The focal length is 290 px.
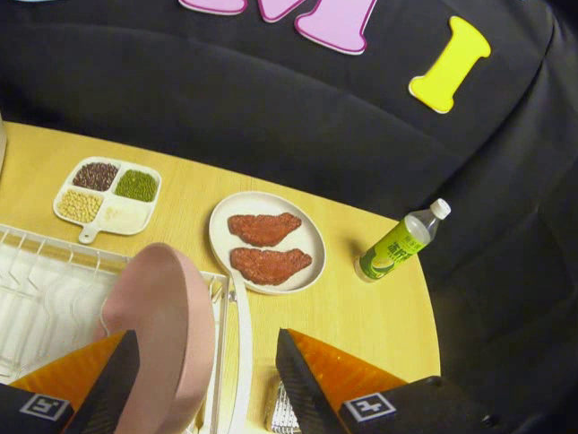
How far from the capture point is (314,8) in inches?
15.16

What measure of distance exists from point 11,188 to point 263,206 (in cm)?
44.6

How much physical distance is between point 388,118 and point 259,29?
0.357 m

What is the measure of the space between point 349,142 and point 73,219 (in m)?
0.585

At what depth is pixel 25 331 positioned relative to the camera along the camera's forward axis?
0.206 metres

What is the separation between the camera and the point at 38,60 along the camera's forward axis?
319 mm

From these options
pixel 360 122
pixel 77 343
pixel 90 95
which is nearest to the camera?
pixel 77 343

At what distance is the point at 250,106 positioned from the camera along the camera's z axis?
53.6 cm

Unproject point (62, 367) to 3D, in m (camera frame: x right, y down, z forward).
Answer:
(-0.085, 0.071, 0.076)

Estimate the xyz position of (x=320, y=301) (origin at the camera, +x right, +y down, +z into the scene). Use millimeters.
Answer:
(54, 150, 443)

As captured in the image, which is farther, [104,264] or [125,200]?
[125,200]

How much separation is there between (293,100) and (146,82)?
286 millimetres

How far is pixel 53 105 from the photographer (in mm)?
412

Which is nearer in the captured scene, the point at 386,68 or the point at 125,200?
the point at 125,200

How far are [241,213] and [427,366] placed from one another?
1.592 feet

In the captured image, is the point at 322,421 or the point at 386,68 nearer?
the point at 322,421

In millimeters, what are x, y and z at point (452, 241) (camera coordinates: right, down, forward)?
(543, 87, 852)

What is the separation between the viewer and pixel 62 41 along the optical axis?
311 mm

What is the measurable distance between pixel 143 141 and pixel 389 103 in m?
0.544

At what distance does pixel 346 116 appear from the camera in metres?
0.592

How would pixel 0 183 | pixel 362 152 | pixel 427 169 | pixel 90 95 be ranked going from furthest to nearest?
pixel 427 169, pixel 362 152, pixel 90 95, pixel 0 183

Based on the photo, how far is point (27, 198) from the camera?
1.049 ft

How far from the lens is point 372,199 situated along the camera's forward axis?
0.843 m
